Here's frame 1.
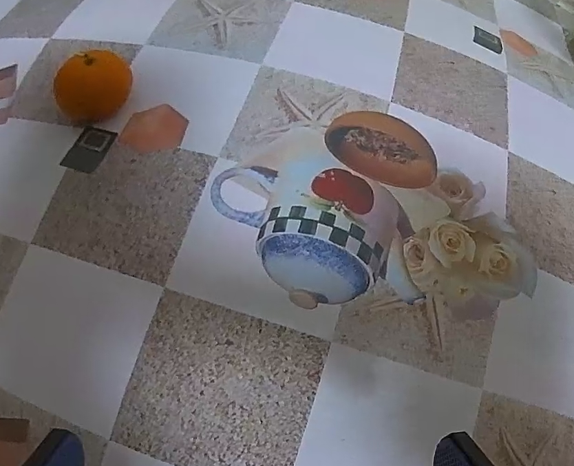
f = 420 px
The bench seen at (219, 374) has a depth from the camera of 5.7 inches.
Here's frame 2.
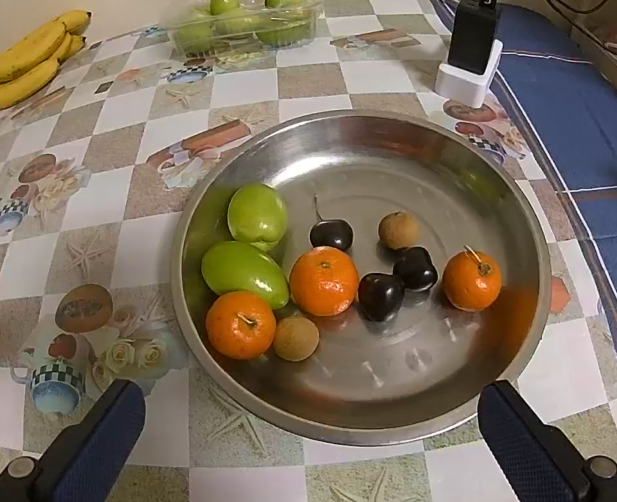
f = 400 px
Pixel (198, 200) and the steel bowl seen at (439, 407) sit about 7.7 inches from each other.
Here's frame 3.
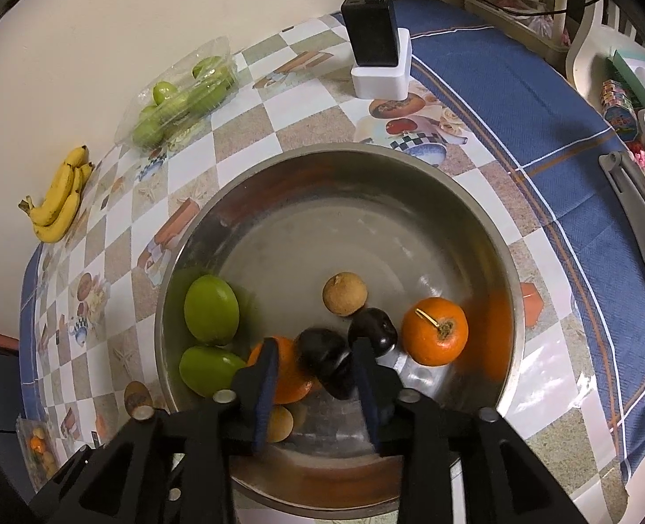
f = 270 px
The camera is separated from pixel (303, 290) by 7.1 inches.
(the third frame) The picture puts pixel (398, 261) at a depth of 6.6 inches.
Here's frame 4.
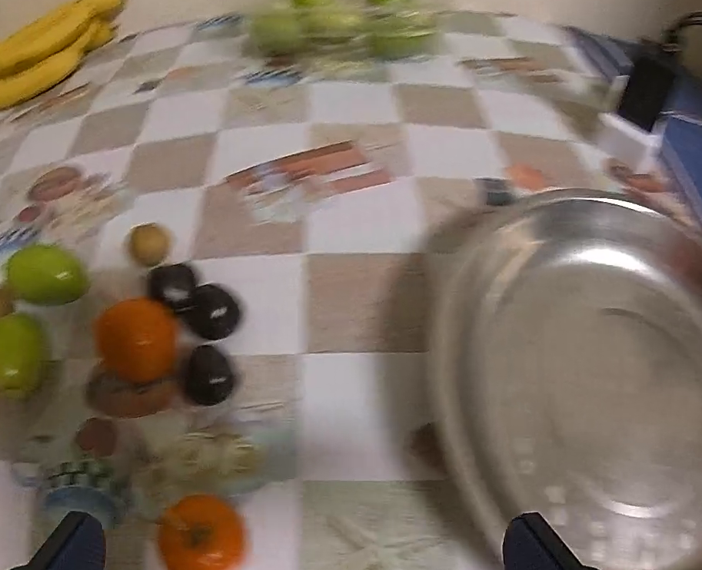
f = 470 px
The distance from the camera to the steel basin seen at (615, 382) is 8.5 inches.
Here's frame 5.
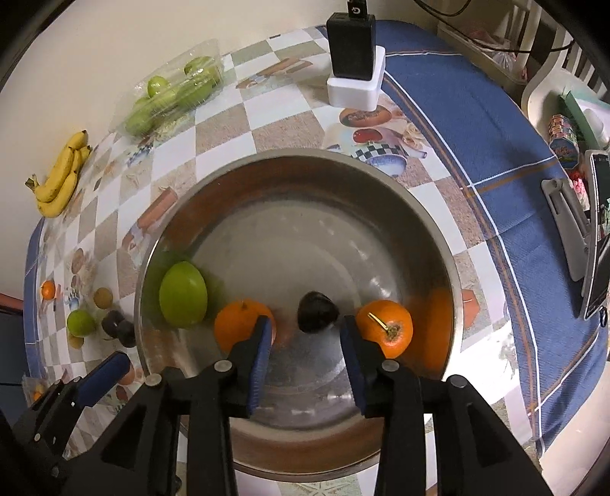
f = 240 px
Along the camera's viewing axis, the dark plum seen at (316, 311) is 5.8 inches out.
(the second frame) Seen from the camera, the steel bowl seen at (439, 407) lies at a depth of 7.4 inches.
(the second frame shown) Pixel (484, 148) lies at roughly 12.2 inches from the camera.
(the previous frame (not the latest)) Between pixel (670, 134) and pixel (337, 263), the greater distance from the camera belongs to pixel (670, 134).
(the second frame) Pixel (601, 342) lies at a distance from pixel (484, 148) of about 7.3 inches.
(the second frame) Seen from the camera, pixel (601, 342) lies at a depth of 8.4 inches.
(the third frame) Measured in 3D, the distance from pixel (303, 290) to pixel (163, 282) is 4.2 inches.
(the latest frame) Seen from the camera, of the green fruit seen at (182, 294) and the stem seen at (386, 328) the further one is the green fruit.
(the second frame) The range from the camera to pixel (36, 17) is 17.1 inches.
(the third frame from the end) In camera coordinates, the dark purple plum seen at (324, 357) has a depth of 4.5 inches.
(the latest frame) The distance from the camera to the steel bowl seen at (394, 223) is 5.8 inches.
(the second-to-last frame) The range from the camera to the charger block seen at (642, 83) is 10.9 inches.
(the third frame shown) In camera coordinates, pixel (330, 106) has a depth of 9.1 inches.
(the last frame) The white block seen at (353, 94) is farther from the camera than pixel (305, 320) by 1.1 inches.
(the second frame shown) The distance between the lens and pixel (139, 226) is 11.5 inches.
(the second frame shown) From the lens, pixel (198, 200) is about 10.1 inches away.
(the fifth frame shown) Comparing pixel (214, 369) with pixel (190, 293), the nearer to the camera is pixel (214, 369).
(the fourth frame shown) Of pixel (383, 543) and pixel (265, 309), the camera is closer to pixel (383, 543).
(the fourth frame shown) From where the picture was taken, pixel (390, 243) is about 10.4 inches away.
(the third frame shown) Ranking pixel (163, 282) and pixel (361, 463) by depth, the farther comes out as pixel (163, 282).
